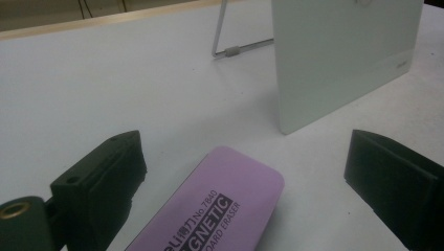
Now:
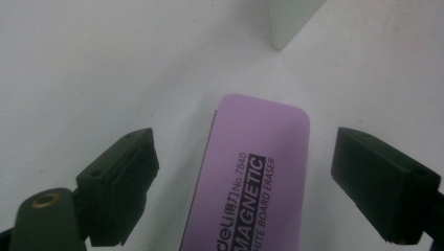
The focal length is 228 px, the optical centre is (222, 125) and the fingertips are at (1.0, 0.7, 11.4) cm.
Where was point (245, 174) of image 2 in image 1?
[209, 208]
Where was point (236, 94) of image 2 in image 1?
[228, 147]
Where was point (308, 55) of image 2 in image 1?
[310, 145]
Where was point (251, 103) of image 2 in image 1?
[238, 156]
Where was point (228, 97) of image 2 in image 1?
[220, 148]
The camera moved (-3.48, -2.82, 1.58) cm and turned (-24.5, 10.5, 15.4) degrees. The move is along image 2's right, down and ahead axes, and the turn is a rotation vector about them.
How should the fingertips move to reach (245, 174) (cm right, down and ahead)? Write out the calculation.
In image 1: (209, 208)
Lens distortion: small
With the camera's turn undone = (209, 208) rotated by (24.5, -10.5, -15.4) degrees = (177, 115)
Parallax in x = 177 - 245 = -68 px
Pixels from centre = 177 - 222 = -45 px
Depth = (focal length · move right - pixels from centre · move ahead) / parallax = (228 · (-3.48) - (-45) · 1.58) / (-68) = (-793.44 - (-71.1)) / (-68) = -722.34 / (-68) = 10.6 cm
Right of the camera = (x - centre x) · depth / focal length = (245 - 222) · 10.6 / 228 = 1.1 cm
Down from the camera = (y - centre y) · depth / focal length = (174 - 125) · 10.6 / 228 = 2.3 cm
From the fingertips = (right, down, depth) - fingertips = (1.1, 2.3, 10.6) - (1.0, 0.7, 11.4) = (0.1, 1.6, -0.8) cm
Between the fingers? maybe
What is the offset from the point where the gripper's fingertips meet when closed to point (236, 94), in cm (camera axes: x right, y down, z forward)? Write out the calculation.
In image 1: (228, 147)
Lens distortion: small
With the camera's turn undone = (228, 147) rotated by (24.5, -10.5, -15.4) degrees = (177, 51)
Parallax in x = 177 - 236 = -59 px
Pixels from centre = 177 - 222 = -45 px
Depth = (focal length · move right - pixels from centre · move ahead) / parallax = (228 · (-3.48) - (-45) · 1.58) / (-59) = (-793.44 - (-71.1)) / (-59) = -722.34 / (-59) = 12.2 cm
Right of the camera = (x - centre x) · depth / focal length = (236 - 222) · 12.2 / 228 = 0.7 cm
Down from the camera = (y - centre y) · depth / focal length = (94 - 125) · 12.2 / 228 = -1.7 cm
From the fingertips = (right, down, depth) - fingertips = (0.7, -1.7, 12.2) - (1.0, 0.7, 11.4) = (-0.3, -2.4, 0.8) cm
Between the fingers? no
